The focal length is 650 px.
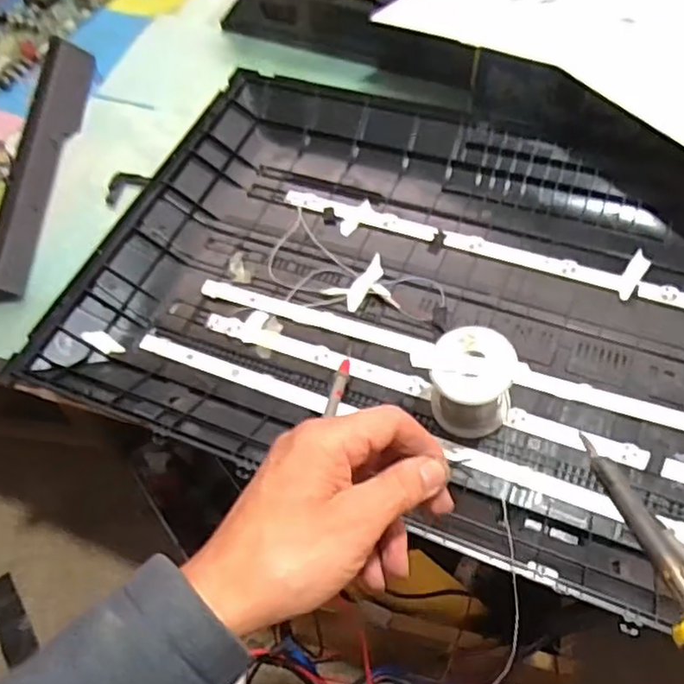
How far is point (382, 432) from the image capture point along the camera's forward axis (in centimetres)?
31.0

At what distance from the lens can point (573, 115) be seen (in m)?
0.682

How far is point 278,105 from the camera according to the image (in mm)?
708

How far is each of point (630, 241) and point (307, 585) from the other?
470 millimetres

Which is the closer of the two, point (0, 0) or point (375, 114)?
point (375, 114)

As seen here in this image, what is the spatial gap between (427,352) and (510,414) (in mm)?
93

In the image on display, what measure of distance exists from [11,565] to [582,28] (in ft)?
2.781

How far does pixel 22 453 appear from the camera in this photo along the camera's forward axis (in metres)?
0.842

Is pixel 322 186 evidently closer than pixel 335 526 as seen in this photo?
No

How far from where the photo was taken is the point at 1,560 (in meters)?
0.760

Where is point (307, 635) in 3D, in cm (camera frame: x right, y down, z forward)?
(-3.6, 30.9, 65.9)

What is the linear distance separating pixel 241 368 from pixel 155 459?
0.294 metres

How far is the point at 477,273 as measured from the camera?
0.593 meters

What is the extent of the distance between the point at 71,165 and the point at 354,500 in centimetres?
56.7

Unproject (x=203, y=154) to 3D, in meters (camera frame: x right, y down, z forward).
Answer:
(-0.142, -0.190, 0.678)

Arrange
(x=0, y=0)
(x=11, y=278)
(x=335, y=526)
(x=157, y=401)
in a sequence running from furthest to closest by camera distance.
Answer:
(x=0, y=0) → (x=11, y=278) → (x=157, y=401) → (x=335, y=526)

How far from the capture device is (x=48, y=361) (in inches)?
21.34

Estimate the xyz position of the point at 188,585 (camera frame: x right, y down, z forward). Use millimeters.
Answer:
(-63, 101, 260)

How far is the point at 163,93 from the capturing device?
78.1 centimetres

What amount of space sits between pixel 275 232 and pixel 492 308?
22.3 cm

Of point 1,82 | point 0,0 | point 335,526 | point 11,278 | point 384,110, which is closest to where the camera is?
point 335,526

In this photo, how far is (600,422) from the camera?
19.75 inches

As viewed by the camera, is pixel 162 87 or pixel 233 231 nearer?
pixel 233 231
